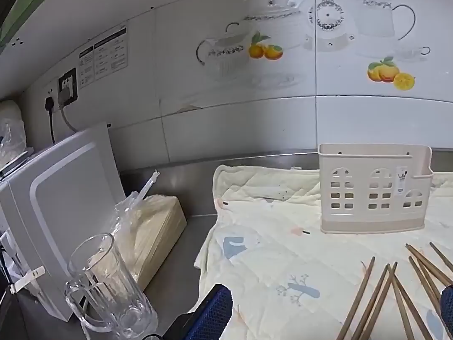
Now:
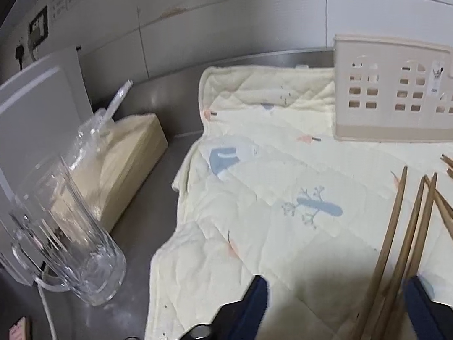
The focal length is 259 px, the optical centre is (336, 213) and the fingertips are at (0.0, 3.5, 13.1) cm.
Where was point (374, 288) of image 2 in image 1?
out of view
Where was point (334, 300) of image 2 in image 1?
out of view
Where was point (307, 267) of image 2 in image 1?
[291, 333]
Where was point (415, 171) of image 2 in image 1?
[381, 259]
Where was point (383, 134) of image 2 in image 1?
[359, 227]
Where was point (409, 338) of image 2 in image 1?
out of view
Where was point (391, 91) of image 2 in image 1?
[364, 194]
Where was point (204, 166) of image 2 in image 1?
[219, 251]
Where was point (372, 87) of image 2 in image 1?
[349, 192]
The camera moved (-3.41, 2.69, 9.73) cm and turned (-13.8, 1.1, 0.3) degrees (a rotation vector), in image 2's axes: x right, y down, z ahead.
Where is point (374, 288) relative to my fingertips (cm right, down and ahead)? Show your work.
Match in image 1: out of view, so can't triangulate
Depth by eye ≈ 19.0 cm
Right of the camera ≈ 2.9 cm
Down from the camera ≈ 5.7 cm
Offset = (right, down, depth) − fingertips = (2.9, 5.7, 19.0) − (0.0, 3.5, 13.1) = (2.9, 2.2, 5.9) cm
Between the fingers? no
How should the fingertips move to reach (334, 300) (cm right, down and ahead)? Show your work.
Match in image 1: out of view, so can't triangulate
Depth by eye ≈ 18.3 cm
Right of the camera ≈ -0.1 cm
Down from the camera ≈ 6.3 cm
Offset = (right, down, depth) − fingertips = (-0.1, 6.3, 18.3) − (0.0, 3.5, 13.1) = (-0.1, 2.8, 5.2) cm
Between the fingers? no
